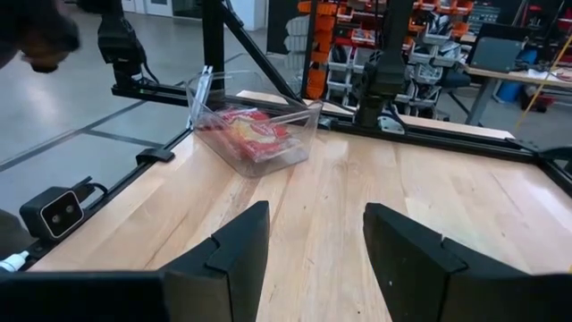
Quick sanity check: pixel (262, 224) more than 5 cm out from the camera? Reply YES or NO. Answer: YES.
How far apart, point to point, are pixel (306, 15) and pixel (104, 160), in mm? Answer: Best guess: 2094 mm.
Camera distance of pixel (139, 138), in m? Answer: About 2.255 m.
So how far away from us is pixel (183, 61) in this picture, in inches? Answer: The camera is 144.6 in from pixel (183, 61).
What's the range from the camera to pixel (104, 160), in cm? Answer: Depth: 194.3 cm.
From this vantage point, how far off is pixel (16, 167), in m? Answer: I'd say 1.799 m.
